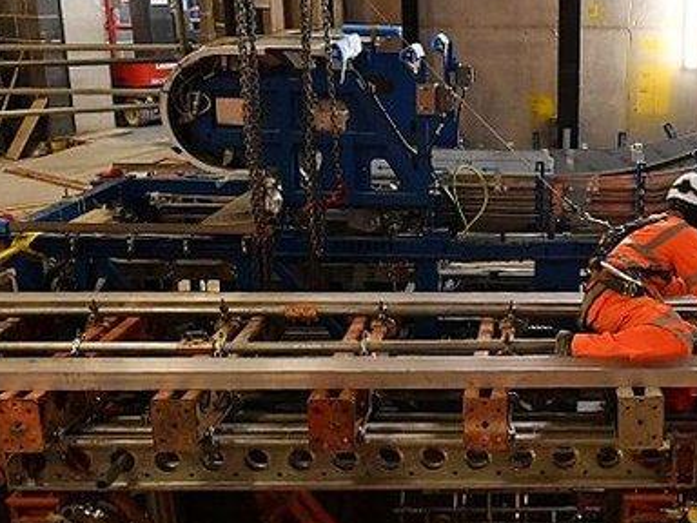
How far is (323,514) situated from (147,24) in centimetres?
929

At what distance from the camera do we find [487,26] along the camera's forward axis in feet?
36.9

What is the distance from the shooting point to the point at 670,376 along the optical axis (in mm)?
4101

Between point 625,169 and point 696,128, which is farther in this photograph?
point 696,128

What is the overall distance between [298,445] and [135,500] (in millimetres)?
1719

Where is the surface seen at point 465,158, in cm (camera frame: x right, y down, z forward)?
(105, -91, 884)

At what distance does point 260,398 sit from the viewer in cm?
509

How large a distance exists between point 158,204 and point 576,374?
16.2 ft

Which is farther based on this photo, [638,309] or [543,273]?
[543,273]

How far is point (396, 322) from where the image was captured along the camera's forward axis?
529 cm

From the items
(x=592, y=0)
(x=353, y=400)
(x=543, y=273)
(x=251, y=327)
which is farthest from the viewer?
(x=592, y=0)

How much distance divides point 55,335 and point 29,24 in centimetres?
758

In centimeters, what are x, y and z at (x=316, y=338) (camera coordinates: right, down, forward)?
(-16, 43, 567)

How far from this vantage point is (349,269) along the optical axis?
7.41m

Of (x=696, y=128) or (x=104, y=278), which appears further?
(x=696, y=128)

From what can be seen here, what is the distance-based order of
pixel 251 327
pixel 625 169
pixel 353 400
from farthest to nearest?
1. pixel 625 169
2. pixel 251 327
3. pixel 353 400

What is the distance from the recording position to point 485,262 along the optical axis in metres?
7.10

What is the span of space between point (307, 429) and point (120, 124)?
34.0 ft

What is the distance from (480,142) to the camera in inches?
464

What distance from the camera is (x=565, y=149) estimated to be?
10579 millimetres

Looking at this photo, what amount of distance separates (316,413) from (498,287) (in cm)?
330

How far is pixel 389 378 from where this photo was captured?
4.35m

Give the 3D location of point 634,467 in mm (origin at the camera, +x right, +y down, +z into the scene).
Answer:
(1267, 921, 4252)
